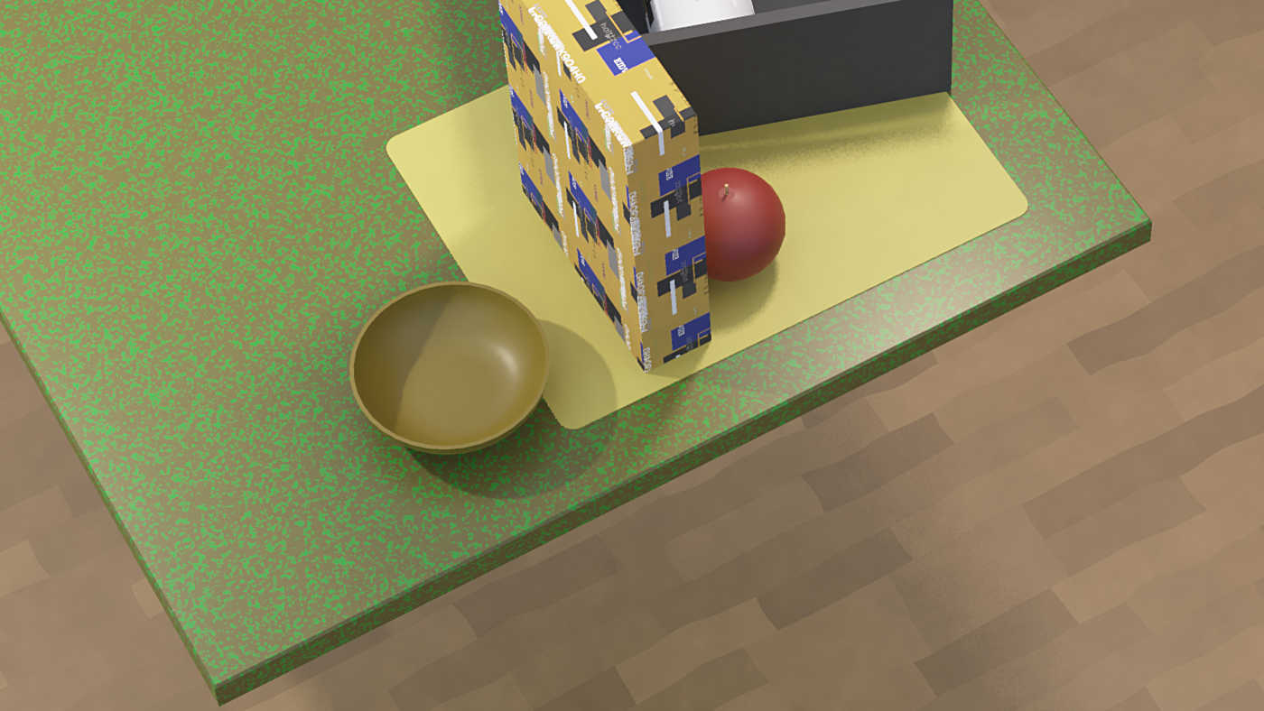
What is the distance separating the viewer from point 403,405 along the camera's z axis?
285.6 centimetres

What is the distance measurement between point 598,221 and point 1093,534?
0.958m

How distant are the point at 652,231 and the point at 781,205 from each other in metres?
0.177

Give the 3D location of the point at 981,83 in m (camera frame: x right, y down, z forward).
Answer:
(0.263, -0.205, 2.995)

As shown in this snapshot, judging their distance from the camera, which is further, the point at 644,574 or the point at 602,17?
the point at 644,574

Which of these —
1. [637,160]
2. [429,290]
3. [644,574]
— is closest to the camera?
[637,160]

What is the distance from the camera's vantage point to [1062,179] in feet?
9.654

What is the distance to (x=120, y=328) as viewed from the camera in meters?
2.913

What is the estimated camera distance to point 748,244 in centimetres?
285.2

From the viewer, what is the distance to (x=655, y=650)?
355.9 cm

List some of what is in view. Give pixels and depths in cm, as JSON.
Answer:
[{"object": "bowl", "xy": [450, 367], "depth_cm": 287.2}]

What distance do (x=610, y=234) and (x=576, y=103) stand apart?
11.6 centimetres

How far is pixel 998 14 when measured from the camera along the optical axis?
3936 mm

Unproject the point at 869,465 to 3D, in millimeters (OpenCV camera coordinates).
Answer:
(219, 101, 3655)

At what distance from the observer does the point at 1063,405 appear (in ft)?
12.073

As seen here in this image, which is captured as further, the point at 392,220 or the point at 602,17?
the point at 392,220

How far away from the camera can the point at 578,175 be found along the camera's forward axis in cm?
278.5

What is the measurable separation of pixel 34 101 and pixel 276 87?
185mm
